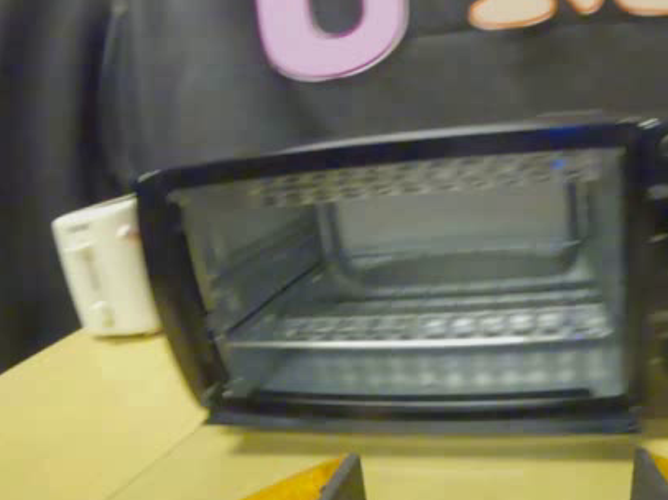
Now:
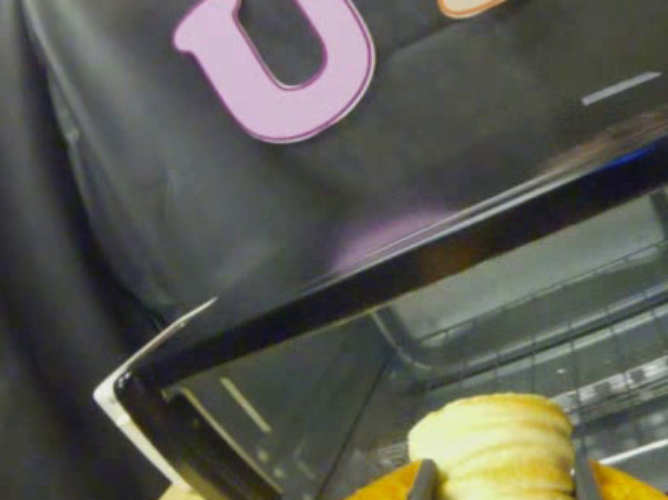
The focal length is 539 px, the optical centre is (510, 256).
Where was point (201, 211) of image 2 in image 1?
[198, 114]
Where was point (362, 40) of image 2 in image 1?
[397, 17]
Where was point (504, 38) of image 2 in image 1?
[510, 55]
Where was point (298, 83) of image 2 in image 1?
[330, 33]
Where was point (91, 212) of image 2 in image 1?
[103, 83]
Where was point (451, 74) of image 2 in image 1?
[456, 70]
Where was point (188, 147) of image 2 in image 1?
[213, 56]
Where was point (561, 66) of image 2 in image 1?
[545, 94]
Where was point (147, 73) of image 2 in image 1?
out of view
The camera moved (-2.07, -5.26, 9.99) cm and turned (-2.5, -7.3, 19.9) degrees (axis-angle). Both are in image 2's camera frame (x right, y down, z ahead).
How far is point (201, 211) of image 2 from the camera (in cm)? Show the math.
In image 1: (198, 114)
Lens distortion: too large to triangulate
Estimated depth ≈ 73.8 cm
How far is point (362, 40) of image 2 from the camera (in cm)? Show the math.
In image 1: (397, 17)
Lens distortion: too large to triangulate
Estimated depth ≈ 61.1 cm
